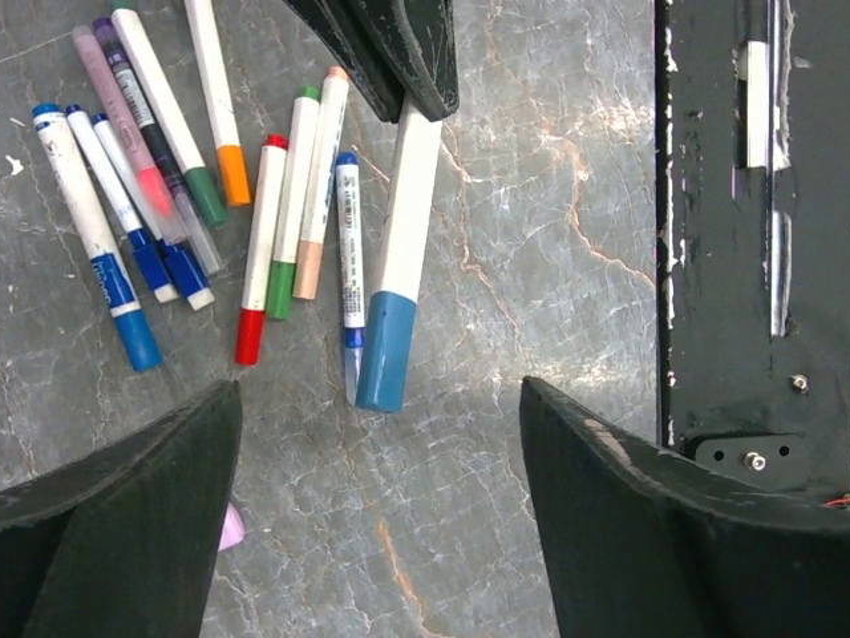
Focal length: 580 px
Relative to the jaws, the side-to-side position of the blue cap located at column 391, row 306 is 3mm right.
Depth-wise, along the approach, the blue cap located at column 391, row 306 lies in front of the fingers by 16mm.
